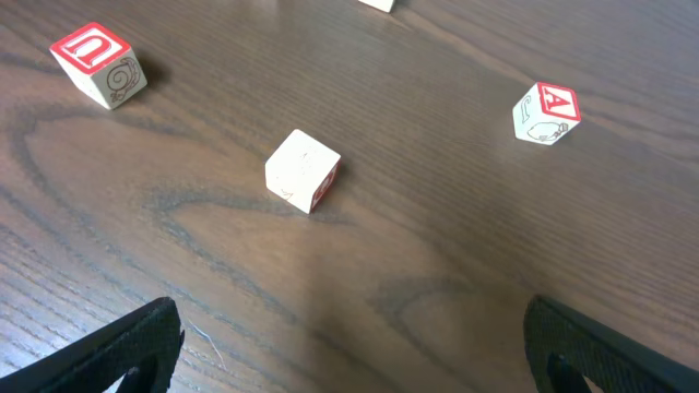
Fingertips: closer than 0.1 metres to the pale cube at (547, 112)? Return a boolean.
False
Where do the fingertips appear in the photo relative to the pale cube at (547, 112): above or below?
Below.
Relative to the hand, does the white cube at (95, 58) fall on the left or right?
Left.
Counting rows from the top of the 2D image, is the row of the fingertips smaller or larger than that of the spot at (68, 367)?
Smaller.
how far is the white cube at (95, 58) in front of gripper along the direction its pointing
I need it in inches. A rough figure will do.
5 inches.
